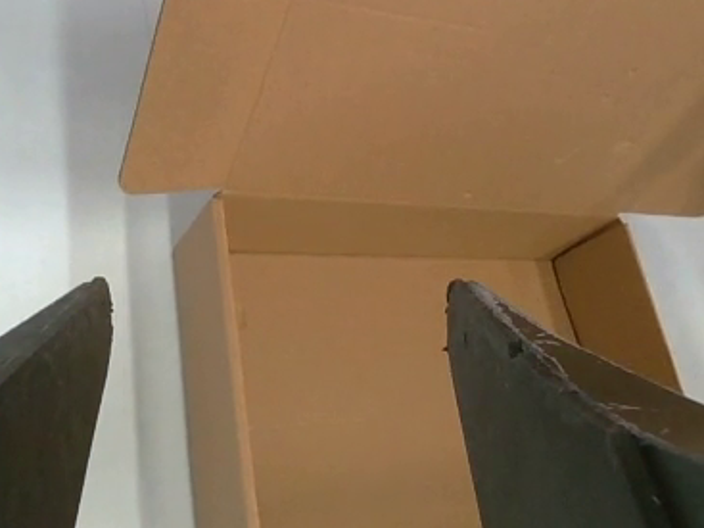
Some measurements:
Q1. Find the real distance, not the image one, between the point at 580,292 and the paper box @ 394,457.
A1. Straight-line distance, the point at 580,292 to the paper box @ 394,457: 6.5 inches.

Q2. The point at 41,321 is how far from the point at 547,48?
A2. Straight-line distance, the point at 547,48 to the point at 41,321: 10.7 inches.

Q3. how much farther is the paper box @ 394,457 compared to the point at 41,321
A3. The distance from the camera to the paper box @ 394,457 minus the distance to the point at 41,321 comes out to 10.7 inches.

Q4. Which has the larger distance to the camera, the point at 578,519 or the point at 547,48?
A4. As for the point at 578,519 and the point at 547,48, the farther away is the point at 547,48.

